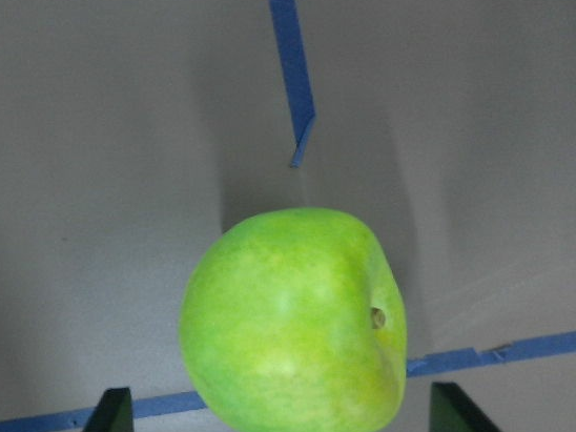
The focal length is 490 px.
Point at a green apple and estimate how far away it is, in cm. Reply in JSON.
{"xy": [292, 325], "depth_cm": 14.6}
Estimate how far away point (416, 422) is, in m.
0.22
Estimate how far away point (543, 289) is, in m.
0.20
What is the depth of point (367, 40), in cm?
19.0
